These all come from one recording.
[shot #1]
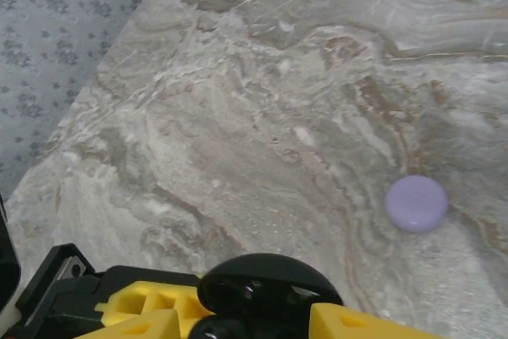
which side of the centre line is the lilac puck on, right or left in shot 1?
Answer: right
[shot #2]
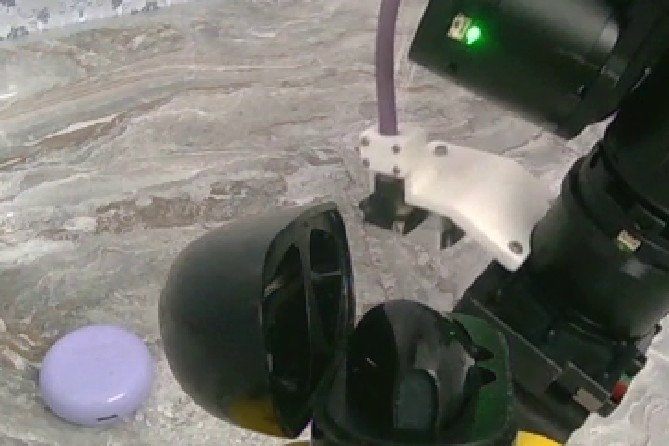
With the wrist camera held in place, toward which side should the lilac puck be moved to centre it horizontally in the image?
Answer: right
